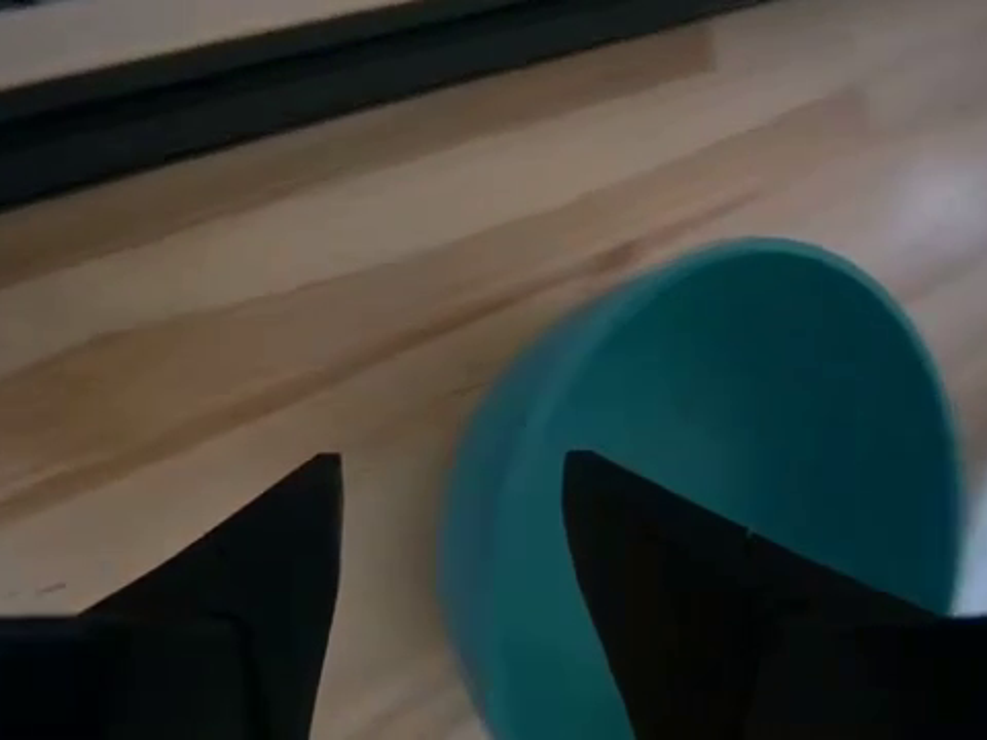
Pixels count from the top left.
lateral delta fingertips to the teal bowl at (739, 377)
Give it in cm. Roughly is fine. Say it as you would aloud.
Right: nine centimetres.

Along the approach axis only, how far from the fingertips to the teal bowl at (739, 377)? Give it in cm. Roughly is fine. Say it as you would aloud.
Nine centimetres.

